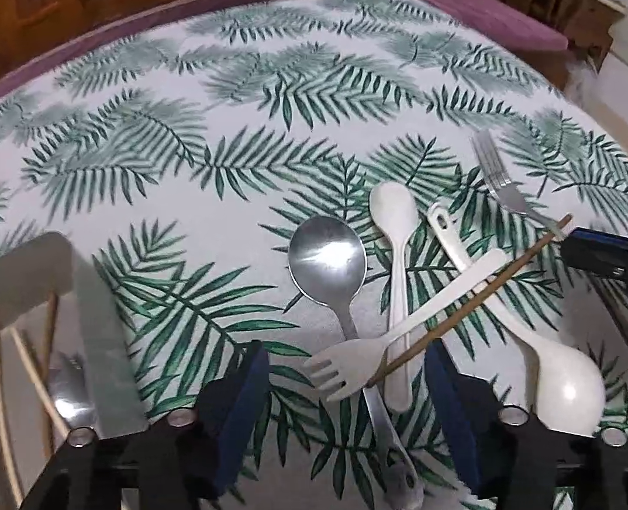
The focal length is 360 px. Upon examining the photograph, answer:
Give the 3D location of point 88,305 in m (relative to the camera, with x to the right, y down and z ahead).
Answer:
(-0.107, 0.023, 0.145)

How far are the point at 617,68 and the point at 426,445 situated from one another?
185.9 centimetres

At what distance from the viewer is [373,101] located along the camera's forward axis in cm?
30.6

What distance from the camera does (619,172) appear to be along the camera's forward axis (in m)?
0.274

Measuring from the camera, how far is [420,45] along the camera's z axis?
0.391m

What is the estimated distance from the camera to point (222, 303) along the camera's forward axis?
0.196 m

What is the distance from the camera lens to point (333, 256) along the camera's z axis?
18.7cm

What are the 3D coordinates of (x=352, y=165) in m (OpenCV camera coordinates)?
(0.027, -0.065, 0.257)

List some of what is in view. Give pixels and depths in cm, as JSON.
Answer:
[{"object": "white plastic fork", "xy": [349, 368], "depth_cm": 17.5}, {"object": "metal spoon", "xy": [68, 398], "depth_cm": 14.3}, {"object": "white ladle spoon", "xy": [565, 386], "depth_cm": 14.7}, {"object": "brown chopstick", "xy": [472, 304], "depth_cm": 19.0}]

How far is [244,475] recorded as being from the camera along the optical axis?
0.476 feet

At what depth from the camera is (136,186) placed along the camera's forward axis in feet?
0.805

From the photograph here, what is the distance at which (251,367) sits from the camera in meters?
0.103

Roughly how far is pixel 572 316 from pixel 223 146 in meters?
0.281

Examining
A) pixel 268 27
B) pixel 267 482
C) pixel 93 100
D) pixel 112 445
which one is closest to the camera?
pixel 112 445

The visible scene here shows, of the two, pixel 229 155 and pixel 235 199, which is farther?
pixel 229 155

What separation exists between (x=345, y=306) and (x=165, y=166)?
17.7 centimetres

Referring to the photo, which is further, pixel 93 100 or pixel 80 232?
pixel 93 100

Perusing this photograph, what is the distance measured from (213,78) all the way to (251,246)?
0.223 m
